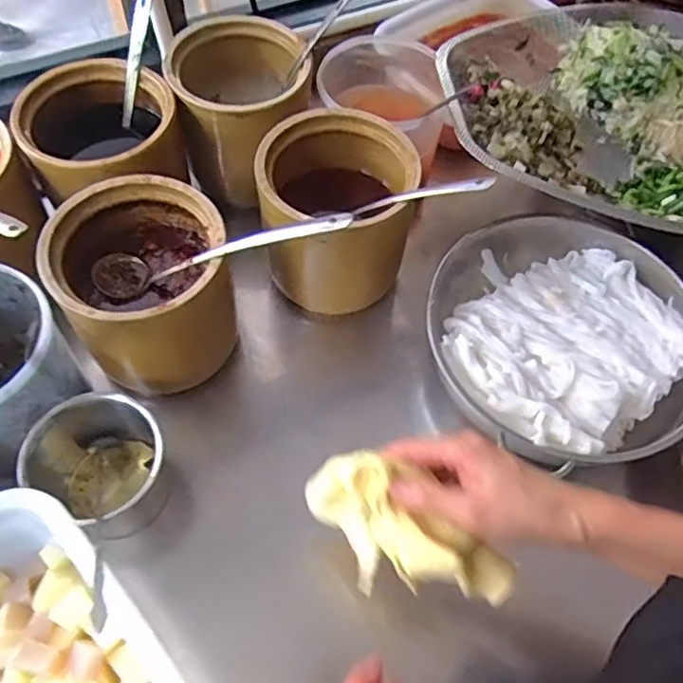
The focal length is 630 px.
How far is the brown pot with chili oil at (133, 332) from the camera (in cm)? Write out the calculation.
Endpoints: (135, 173), (135, 393)
True span: about 21.6 cm
Span in pixels = 393 - 173 = 220 px
Depth = focal length * true span / span in pixels = 630 * 21.6 / 220 = 61.9 cm
